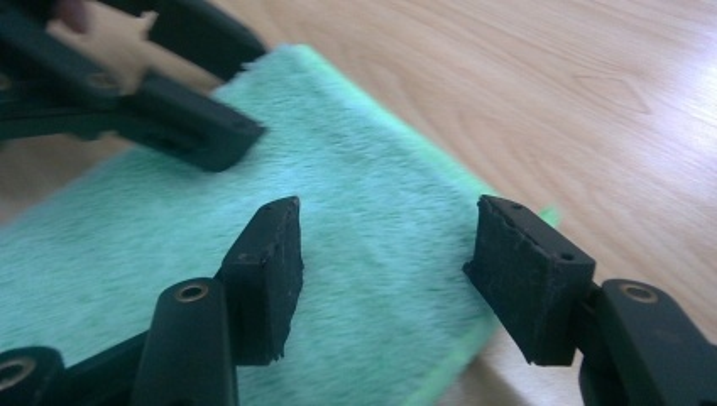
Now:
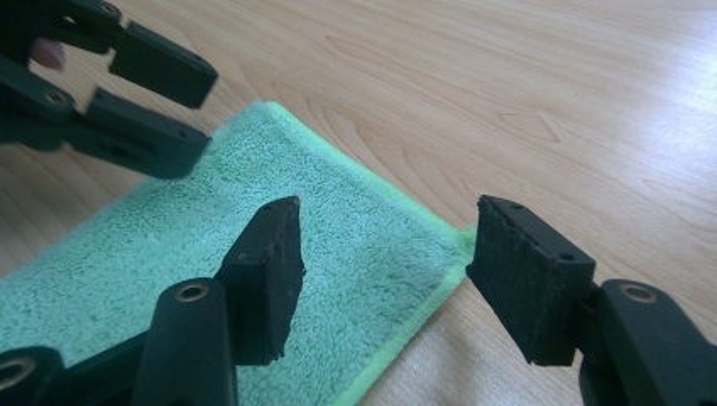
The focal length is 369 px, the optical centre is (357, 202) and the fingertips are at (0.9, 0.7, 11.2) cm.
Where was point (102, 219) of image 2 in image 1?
[98, 178]
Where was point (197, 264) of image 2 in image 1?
[209, 242]
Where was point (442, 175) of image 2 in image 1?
[506, 146]
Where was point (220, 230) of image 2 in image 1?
[237, 200]
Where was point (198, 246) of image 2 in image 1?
[212, 218]
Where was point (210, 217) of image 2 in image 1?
[226, 183]
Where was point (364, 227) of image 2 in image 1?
[415, 210]
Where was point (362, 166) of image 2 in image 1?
[412, 129]
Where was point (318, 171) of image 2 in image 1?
[358, 133]
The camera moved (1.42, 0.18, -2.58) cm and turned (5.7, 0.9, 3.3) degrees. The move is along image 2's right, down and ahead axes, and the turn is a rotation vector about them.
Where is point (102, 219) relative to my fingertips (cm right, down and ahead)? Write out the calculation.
Same point in image 1: (98, 178)
Lens distortion: small, but the parallax is too slight for a reliable depth
Depth by eye ≈ 14.3 cm
Right of the camera = (x - centre x) * depth / focal length = (102 - 357) * 14.3 / 369 = -9.9 cm
Down from the camera = (y - centre y) * depth / focal length = (219 - 202) * 14.3 / 369 = 0.7 cm
From the fingertips = (right, down, depth) - fingertips = (-9.9, 0.7, 14.3) - (0.9, 0.7, 11.2) = (-10.8, 0.0, 3.1) cm
Would the fingertips close on that exact spot? no
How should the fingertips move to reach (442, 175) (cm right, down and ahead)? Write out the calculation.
Same point in image 1: (506, 146)
Lens distortion: small
Without the rotation = (506, 146) rotated by (-5.7, -0.9, -3.3) degrees = (495, 175)
Shift in x = 495 - 442 = 53 px
Pixels from centre = 495 - 357 = 138 px
Depth = (focal length * move right - pixels from centre * move ahead) / shift = (369 * 1.42 - 138 * (-2.58)) / 53 = (523.98 - (-356.04)) / 53 = 880.02 / 53 = 16.6 cm
Right of the camera = (x - centre x) * depth / focal length = (442 - 357) * 16.6 / 369 = 3.8 cm
Down from the camera = (y - centre y) * depth / focal length = (175 - 202) * 16.6 / 369 = -1.2 cm
From the fingertips = (right, down, depth) - fingertips = (3.8, -1.2, 16.6) - (0.9, 0.7, 11.2) = (2.9, -1.9, 5.4) cm
Would the fingertips close on that exact spot? no
